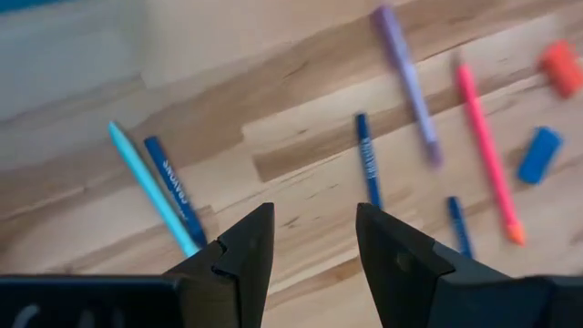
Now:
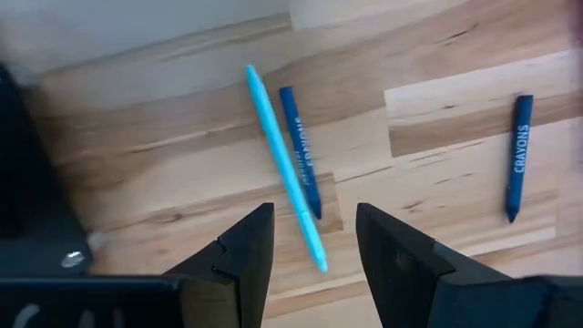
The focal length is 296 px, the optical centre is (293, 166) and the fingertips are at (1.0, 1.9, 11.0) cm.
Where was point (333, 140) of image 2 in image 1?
[204, 176]
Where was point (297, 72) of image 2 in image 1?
[159, 122]
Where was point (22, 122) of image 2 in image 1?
out of view
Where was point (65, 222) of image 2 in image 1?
out of view
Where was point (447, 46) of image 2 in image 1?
[287, 83]
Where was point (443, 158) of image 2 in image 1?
[307, 176]
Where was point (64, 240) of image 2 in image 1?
out of view
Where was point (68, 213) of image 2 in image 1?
out of view
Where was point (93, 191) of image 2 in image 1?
out of view
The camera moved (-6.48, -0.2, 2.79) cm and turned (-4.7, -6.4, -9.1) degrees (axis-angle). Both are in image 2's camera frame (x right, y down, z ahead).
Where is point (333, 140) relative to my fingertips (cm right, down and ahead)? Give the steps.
Same point in image 1: (204, 176)
Lens distortion: small
Corrected for the turn = (204, 176) rotated by (4.7, 6.4, 9.1) degrees = (240, 141)
Disparity in x = 240 - 333 = -93 px
Pixels from centre = 240 - 293 = -53 px
Depth = (focal length × move right - pixels from centre × move ahead) / disparity = (296 × (-6.48) - (-53) × 2.79) / (-93) = (-1918.08 - (-147.87)) / (-93) = -1770.21 / (-93) = 19.0 cm
Right of the camera = (x - centre x) × depth / focal length = (333 - 293) × 19.0 / 296 = 2.6 cm
Down from the camera = (y - centre y) × depth / focal length = (140 - 166) × 19.0 / 296 = -1.7 cm
From the fingertips = (right, down, depth) - fingertips = (2.6, -1.7, 19.0) - (1.0, 1.9, 11.0) = (1.6, -3.6, 8.0) cm
Between the fingers? no
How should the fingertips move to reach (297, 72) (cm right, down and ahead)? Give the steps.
Same point in image 1: (159, 122)
Lens distortion: small
Corrected for the turn = (159, 122) rotated by (4.7, 6.4, 9.1) degrees = (205, 82)
Disparity in x = 205 - 297 = -92 px
Pixels from centre = 205 - 293 = -88 px
Depth = (focal length × move right - pixels from centre × move ahead) / disparity = (296 × (-6.48) - (-88) × 2.79) / (-92) = (-1918.08 - (-245.52)) / (-92) = -1672.56 / (-92) = 18.2 cm
Right of the camera = (x - centre x) × depth / focal length = (297 - 293) × 18.2 / 296 = 0.2 cm
Down from the camera = (y - centre y) × depth / focal length = (72 - 166) × 18.2 / 296 = -5.8 cm
From the fingertips = (right, down, depth) - fingertips = (0.2, -5.8, 18.2) - (1.0, 1.9, 11.0) = (-0.8, -7.7, 7.2) cm
Between the fingers? no
